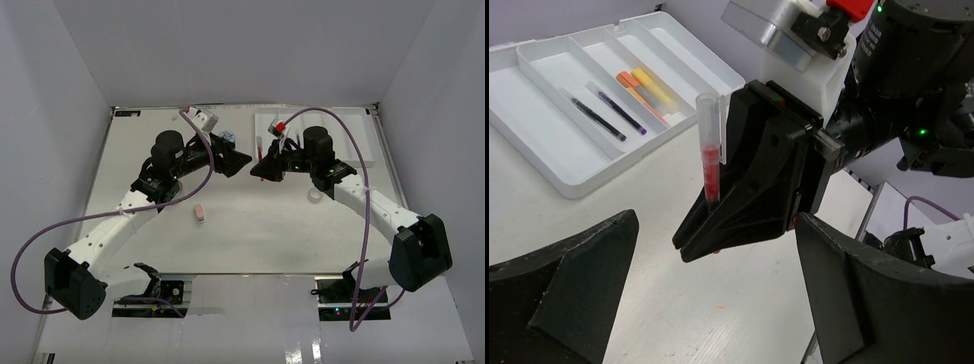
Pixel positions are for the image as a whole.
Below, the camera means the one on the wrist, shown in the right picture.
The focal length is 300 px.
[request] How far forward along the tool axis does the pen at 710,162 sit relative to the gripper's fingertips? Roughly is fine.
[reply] 4 centimeters
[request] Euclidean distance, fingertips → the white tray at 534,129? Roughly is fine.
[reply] 43 centimeters
